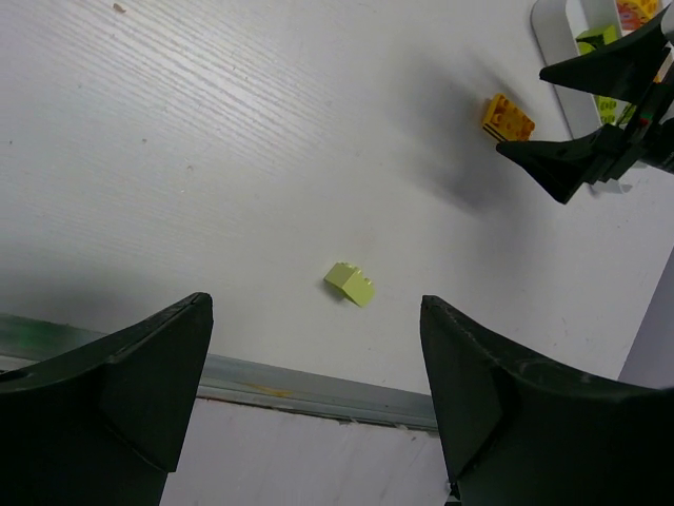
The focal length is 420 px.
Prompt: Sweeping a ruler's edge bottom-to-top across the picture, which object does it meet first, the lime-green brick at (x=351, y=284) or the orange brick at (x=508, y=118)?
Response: the lime-green brick

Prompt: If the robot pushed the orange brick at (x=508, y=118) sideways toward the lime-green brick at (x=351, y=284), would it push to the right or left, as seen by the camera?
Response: left

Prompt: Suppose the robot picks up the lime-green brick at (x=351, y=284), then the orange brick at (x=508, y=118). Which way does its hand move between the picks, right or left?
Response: right

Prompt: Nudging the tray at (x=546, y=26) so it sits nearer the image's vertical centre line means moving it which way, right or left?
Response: left

